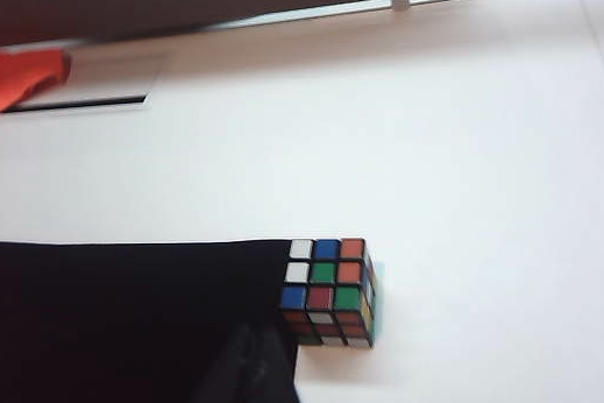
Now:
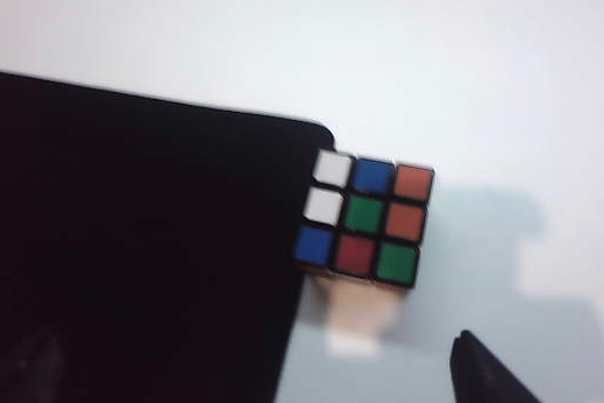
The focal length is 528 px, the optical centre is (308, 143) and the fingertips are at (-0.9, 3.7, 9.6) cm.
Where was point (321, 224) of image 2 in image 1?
[297, 283]
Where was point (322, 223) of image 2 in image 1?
[297, 282]
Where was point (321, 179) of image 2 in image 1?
[294, 256]
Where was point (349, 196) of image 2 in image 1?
[313, 264]
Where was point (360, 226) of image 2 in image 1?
[321, 279]
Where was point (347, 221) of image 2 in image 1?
[313, 278]
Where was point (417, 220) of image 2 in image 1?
[357, 270]
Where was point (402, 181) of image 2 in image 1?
[344, 249]
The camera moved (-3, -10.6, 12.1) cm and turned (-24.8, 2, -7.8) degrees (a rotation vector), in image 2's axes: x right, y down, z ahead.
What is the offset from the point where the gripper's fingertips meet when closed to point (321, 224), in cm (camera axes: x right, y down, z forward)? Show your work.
Same point in image 1: (297, 283)
Lens distortion: small
With the camera's turn undone = (297, 283) rotated by (24.8, -2, 7.8) degrees = (276, 47)
Shift in y = 47 - 224 = -177 px
Pixels from centre = 47 - 143 = -96 px
Depth = (focal length * move down - pixels from centre * move ahead) / shift = (528 * (-10.6) - (-96) * 12.1) / (-177) = (-5596.8 - (-1161.6)) / (-177) = -4435.2 / (-177) = 25.1 cm
Right of the camera = (x - centre x) * depth / focal length = (321 - 308) * 25.1 / 528 = 0.6 cm
Down from the camera = (y - centre y) * depth / focal length = (224 - 143) * 25.1 / 528 = 3.9 cm
From the fingertips = (right, down, depth) - fingertips = (0.6, 3.9, 25.1) - (-0.9, 3.7, 9.6) = (1.5, 0.2, 15.5) cm
If I closed now, would that point be between the fingertips? no
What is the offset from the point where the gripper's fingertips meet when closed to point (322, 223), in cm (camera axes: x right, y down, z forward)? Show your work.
Same point in image 1: (297, 282)
Lens distortion: small
With the camera's turn undone = (297, 282) rotated by (24.8, -2, 7.8) degrees = (276, 46)
Shift in y = 46 - 223 = -177 px
Pixels from centre = 46 - 143 = -97 px
Depth = (focal length * move down - pixels from centre * move ahead) / shift = (528 * (-10.6) - (-97) * 12.1) / (-177) = (-5596.8 - (-1173.7)) / (-177) = -4423.1 / (-177) = 25.0 cm
Right of the camera = (x - centre x) * depth / focal length = (322 - 308) * 25.0 / 528 = 0.7 cm
Down from the camera = (y - centre y) * depth / focal length = (223 - 143) * 25.0 / 528 = 3.8 cm
From the fingertips = (right, down, depth) - fingertips = (0.7, 3.8, 25.0) - (-0.9, 3.7, 9.6) = (1.6, 0.1, 15.4) cm
If I closed now, would that point be between the fingertips? no
